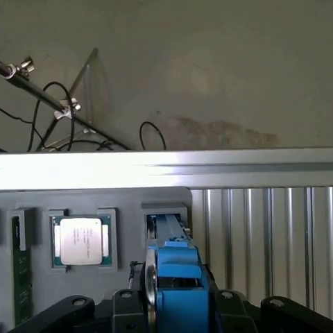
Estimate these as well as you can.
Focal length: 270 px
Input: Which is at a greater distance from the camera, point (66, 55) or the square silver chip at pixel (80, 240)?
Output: point (66, 55)
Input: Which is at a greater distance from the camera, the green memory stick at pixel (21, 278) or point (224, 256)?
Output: point (224, 256)
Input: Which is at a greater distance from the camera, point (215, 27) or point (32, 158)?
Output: point (215, 27)
